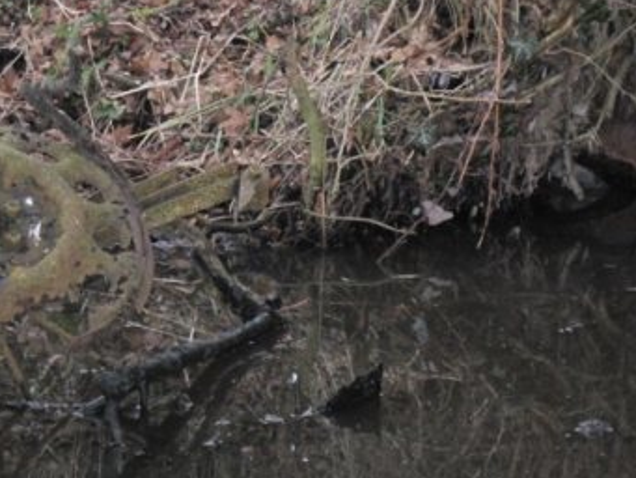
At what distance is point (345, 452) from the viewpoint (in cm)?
561

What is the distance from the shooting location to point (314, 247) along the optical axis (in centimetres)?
767

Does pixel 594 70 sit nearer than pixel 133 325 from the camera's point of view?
No

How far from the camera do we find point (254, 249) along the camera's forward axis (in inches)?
301

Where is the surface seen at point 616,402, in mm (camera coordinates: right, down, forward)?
(944, 517, 6014)

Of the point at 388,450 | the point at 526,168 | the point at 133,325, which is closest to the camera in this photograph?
the point at 388,450

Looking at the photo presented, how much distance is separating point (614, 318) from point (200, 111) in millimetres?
2143

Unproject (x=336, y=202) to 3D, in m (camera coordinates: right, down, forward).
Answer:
(0.08, -0.15, 7.67)

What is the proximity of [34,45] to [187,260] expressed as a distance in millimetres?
1718

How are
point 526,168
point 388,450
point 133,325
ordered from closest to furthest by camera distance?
point 388,450
point 133,325
point 526,168

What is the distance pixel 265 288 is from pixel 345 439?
4.55 feet

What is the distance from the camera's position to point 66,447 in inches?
223

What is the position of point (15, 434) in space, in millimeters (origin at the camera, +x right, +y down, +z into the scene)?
(-895, 578, 5723)

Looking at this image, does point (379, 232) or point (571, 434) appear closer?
point (571, 434)

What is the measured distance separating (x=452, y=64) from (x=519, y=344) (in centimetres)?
167

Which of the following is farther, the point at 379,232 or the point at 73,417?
the point at 379,232

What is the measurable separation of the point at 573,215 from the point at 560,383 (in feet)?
6.85

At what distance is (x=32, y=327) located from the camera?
6.62 meters

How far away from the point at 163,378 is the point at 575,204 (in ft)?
8.84

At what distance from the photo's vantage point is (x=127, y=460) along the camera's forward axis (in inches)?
219

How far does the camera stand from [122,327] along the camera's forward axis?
6592 mm

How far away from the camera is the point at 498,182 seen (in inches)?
311

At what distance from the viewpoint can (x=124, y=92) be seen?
8.33 m
